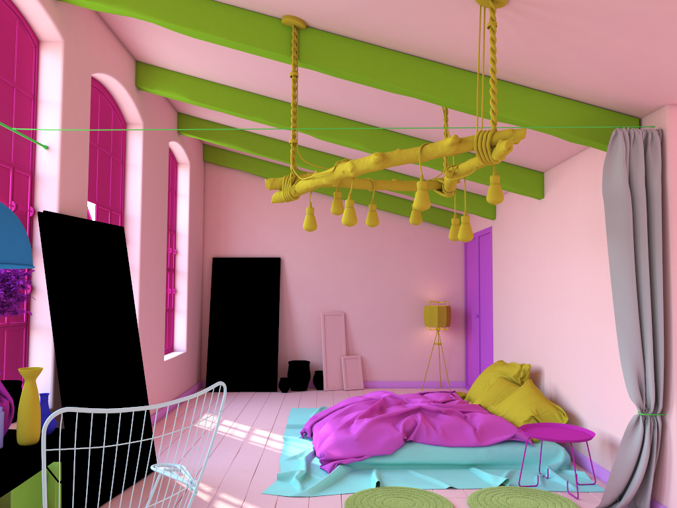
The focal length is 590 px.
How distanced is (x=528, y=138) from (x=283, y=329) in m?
5.69

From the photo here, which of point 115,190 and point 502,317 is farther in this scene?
point 502,317

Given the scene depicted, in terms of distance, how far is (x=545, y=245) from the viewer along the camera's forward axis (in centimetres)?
640

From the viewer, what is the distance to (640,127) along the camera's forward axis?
176 inches

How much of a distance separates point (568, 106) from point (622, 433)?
2.63 metres

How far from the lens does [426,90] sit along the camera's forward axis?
4.43 meters

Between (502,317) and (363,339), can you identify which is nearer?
(502,317)

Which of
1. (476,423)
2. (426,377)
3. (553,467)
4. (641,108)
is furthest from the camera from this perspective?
(426,377)

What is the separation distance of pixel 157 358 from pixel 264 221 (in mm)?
3455

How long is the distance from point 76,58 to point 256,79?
173cm

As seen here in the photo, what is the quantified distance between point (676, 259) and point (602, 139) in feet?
3.41

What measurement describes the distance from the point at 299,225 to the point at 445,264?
260cm

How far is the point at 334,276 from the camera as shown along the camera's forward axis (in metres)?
10.0

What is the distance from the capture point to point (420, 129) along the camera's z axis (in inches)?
242

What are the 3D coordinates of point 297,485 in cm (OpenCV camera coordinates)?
(-34, 183, 479)

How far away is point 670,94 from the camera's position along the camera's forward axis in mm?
3971

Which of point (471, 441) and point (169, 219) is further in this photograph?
point (169, 219)

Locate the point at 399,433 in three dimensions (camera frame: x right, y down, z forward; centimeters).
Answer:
(56, 159, 539)

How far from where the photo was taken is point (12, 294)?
311cm

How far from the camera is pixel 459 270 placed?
33.1 ft

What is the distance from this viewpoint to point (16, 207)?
4291 mm

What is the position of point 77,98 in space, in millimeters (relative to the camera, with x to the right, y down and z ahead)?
(-2189, -1358, 4921)

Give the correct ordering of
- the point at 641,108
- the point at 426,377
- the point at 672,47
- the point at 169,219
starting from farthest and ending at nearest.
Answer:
the point at 426,377
the point at 169,219
the point at 641,108
the point at 672,47
